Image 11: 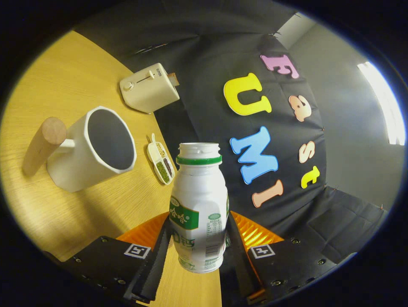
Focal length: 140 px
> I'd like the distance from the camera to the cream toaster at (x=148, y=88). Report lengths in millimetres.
466
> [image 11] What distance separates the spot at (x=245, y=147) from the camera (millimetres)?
947
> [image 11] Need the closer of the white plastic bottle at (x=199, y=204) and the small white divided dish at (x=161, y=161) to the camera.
white plastic bottle
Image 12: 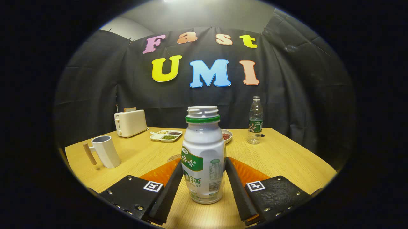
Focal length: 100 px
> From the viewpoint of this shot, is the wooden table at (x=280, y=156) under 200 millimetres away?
No
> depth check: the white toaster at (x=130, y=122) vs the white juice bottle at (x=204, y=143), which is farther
white toaster
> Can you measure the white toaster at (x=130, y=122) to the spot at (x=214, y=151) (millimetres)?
688
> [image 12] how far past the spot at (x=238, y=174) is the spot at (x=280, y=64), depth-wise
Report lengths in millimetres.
644
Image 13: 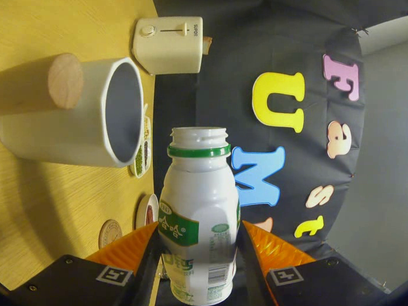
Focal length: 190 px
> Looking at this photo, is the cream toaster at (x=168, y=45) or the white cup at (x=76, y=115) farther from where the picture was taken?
cream toaster
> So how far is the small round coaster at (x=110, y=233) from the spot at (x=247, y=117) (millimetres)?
866
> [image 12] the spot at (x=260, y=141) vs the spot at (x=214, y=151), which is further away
spot at (x=260, y=141)
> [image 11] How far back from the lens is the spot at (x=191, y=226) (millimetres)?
98
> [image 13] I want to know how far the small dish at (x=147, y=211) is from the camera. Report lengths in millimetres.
480
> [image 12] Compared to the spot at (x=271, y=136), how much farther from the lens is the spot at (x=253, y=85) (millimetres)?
373
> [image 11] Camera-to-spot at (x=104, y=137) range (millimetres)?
151
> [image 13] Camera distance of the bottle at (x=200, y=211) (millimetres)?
101
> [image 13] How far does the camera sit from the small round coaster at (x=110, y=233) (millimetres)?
285
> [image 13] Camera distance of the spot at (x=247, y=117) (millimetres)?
959
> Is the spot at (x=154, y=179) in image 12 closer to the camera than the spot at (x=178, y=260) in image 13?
Yes
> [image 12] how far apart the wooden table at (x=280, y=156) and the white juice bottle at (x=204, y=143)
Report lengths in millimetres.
350
